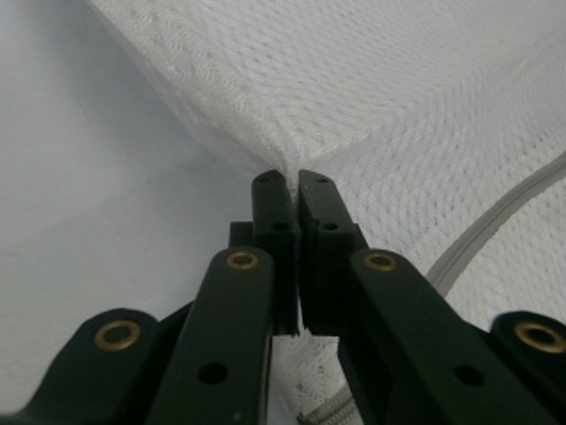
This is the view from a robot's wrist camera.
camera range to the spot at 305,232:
0.090 m.
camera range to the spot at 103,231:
0.128 m.
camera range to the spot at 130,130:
0.142 m.
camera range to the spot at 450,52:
0.234 m.
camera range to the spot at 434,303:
0.065 m.
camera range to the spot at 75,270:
0.121 m.
